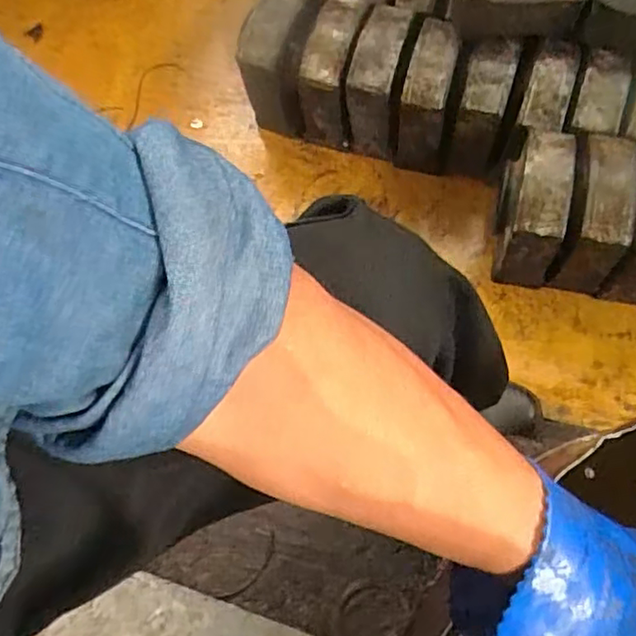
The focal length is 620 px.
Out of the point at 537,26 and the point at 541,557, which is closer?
the point at 541,557

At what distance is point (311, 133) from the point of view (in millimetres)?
992

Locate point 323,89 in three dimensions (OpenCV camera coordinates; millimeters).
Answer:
(9, -328, 886)

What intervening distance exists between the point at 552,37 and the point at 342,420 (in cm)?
78.4

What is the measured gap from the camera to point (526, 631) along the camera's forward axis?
0.909ft

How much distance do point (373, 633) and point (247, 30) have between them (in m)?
0.817

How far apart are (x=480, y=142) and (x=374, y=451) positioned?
0.726 metres

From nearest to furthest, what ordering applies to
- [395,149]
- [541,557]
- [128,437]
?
[128,437]
[541,557]
[395,149]

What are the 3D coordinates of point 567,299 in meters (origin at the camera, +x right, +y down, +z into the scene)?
(0.366, -0.027, 0.880)

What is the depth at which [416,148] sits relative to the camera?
0.929 m

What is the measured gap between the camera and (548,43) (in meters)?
0.825

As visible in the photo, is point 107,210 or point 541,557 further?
point 541,557

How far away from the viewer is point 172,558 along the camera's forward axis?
2.610 ft

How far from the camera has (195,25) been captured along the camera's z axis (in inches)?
49.38

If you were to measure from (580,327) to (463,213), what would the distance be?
278 mm

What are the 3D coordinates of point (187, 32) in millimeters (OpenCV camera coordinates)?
(-262, -579, 1274)

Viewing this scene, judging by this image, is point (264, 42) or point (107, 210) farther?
point (264, 42)

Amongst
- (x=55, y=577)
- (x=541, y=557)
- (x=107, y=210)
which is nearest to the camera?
(x=107, y=210)

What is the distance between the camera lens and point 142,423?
0.216 meters

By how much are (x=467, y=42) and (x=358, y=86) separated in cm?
15.9

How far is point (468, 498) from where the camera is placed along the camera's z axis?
0.269m

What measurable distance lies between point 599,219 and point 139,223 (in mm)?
675

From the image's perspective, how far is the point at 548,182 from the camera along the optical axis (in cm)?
75.1
